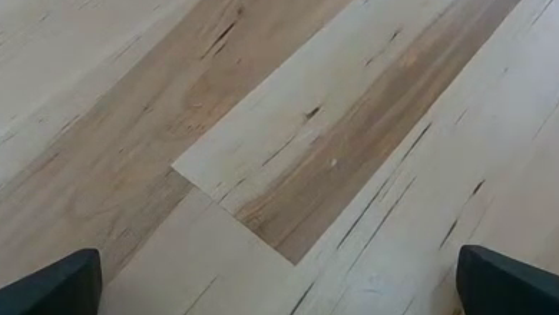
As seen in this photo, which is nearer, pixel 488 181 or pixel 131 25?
pixel 488 181

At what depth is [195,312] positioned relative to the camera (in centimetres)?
10.8

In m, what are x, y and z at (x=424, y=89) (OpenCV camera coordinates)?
(0.045, -0.021, 0.151)

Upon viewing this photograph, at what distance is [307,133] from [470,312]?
64 mm

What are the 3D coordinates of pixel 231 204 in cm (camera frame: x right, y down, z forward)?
(-1.3, 1.3, 12.4)

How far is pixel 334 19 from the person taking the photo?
165mm

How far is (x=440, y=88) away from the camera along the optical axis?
0.497 ft

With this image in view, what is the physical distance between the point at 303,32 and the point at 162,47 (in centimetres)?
4.7

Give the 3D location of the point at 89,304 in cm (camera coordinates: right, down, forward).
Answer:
(-4.0, 3.1, 9.3)

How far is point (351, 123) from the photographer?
0.465 feet

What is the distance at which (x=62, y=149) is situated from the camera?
0.130 m

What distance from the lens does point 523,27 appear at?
0.554 ft

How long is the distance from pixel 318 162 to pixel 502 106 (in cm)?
6.1

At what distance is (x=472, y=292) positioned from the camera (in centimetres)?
10.3

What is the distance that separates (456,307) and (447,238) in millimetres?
18

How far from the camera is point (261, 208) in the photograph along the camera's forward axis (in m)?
0.124

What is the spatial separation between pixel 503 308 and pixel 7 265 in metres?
0.114

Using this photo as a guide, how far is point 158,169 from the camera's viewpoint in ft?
0.422

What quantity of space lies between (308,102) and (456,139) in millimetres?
44

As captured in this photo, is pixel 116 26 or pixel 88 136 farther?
pixel 116 26

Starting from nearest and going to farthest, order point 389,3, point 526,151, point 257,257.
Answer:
point 257,257
point 526,151
point 389,3

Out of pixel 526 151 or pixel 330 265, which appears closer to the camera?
pixel 330 265

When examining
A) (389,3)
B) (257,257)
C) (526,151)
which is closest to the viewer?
(257,257)
